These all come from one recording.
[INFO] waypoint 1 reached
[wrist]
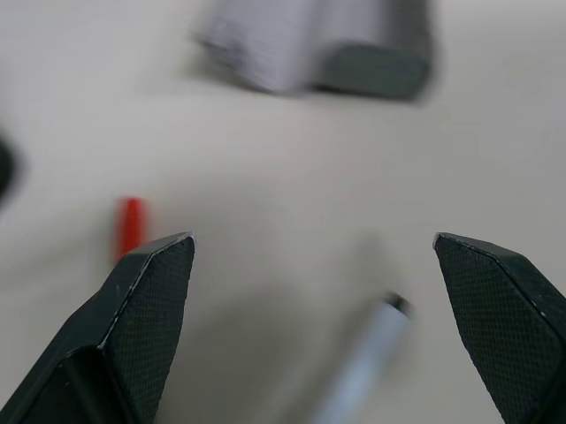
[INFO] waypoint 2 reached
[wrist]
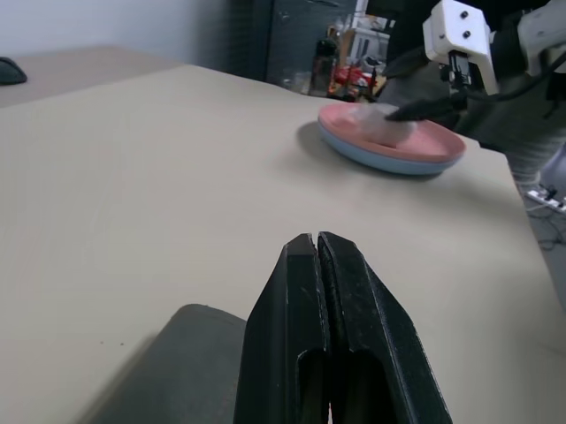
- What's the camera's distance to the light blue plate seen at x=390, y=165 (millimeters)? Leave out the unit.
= 384
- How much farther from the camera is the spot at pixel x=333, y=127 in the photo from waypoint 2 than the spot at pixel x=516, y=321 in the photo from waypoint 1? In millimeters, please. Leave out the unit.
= 339
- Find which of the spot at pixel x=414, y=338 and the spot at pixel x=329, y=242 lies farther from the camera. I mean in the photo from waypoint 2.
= spot at pixel x=329, y=242
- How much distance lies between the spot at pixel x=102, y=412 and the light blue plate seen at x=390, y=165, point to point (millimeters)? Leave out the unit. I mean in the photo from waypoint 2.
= 341
